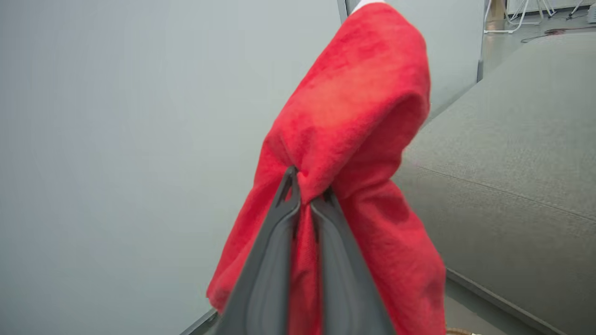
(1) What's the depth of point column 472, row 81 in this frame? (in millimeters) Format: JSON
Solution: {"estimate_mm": 1193}
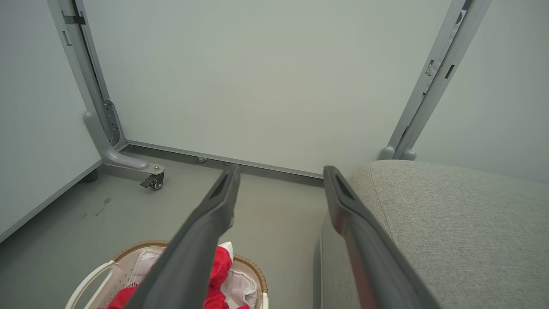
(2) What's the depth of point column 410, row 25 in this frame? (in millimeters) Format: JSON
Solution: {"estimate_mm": 490}
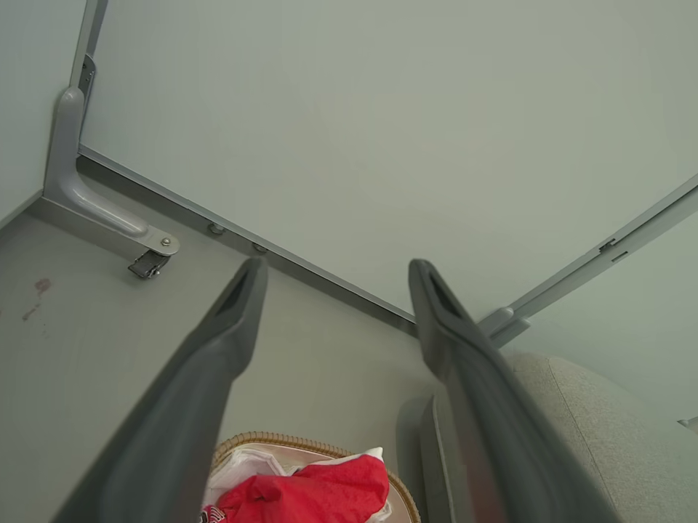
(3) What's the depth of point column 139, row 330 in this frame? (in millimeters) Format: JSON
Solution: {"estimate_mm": 530}
